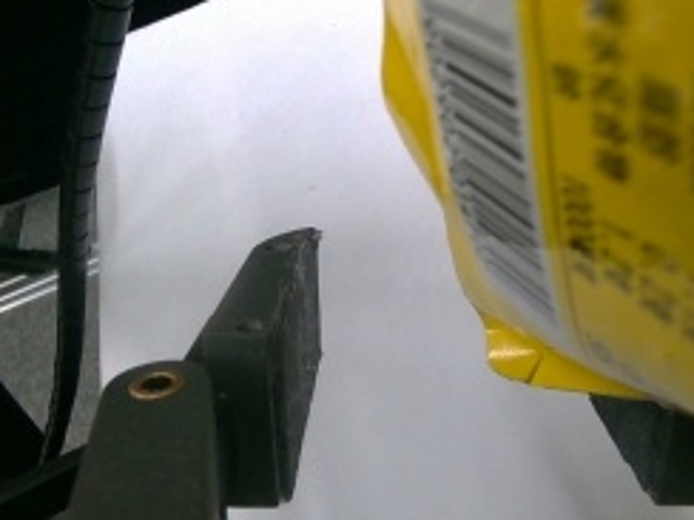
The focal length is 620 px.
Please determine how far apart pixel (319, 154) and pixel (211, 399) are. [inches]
About 7.8 in apart.
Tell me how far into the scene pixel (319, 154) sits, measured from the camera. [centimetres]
Depth: 25.8 cm.
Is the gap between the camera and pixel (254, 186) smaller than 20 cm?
No
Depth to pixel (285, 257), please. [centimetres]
About 9.8 cm.
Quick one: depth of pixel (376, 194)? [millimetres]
Its depth is about 235 mm.
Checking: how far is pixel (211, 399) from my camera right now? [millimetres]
Somewhere near 70 mm.
